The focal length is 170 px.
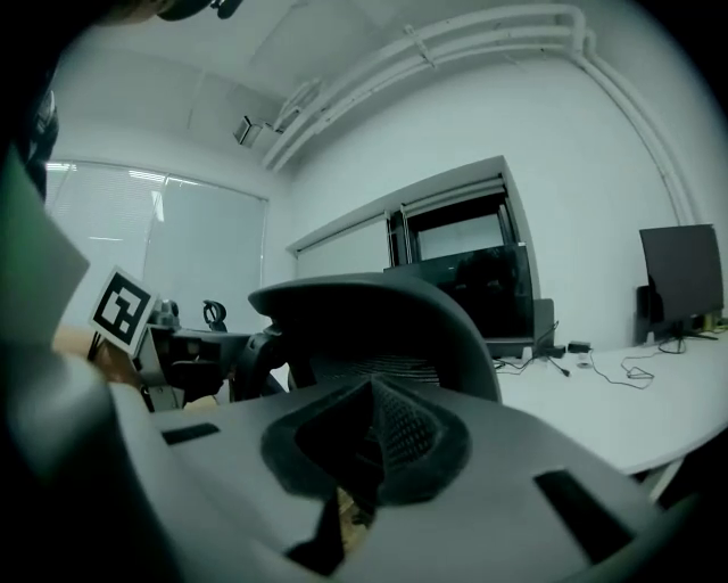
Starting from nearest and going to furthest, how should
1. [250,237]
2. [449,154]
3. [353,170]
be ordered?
1. [449,154]
2. [353,170]
3. [250,237]

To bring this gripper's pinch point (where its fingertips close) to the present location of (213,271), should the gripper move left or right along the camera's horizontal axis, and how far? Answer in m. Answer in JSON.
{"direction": "left", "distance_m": 1.546}

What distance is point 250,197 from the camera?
1636 millimetres

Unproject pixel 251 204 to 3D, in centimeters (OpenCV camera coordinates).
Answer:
(-136.4, -100.4, 165.4)

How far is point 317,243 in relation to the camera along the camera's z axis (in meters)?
1.775

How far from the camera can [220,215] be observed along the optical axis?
4.596ft

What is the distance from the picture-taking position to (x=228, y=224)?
1.474 metres

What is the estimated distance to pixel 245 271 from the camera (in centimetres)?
160.9

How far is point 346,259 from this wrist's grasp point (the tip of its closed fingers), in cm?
145.1

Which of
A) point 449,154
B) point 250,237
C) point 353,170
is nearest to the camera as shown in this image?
point 449,154

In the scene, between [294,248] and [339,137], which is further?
[294,248]

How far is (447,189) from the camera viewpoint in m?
0.993

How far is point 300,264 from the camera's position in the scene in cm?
196.9

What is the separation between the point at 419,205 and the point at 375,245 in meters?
0.438

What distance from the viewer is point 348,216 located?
4.460 ft

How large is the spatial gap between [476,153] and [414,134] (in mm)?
492

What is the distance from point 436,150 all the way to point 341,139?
3.721 feet

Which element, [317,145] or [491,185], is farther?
[317,145]

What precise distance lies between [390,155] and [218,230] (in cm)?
179.5

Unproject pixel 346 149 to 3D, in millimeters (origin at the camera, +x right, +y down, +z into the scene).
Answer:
(-218, -1360, 1381)

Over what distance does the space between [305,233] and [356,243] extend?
63.0cm

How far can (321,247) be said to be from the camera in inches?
68.28

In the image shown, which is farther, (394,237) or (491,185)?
(394,237)

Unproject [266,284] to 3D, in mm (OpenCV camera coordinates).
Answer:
(-1153, -72, 1771)

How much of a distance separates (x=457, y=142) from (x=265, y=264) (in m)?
2.073

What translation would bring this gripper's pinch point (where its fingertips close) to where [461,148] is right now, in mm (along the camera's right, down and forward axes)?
(558, -900, 671)
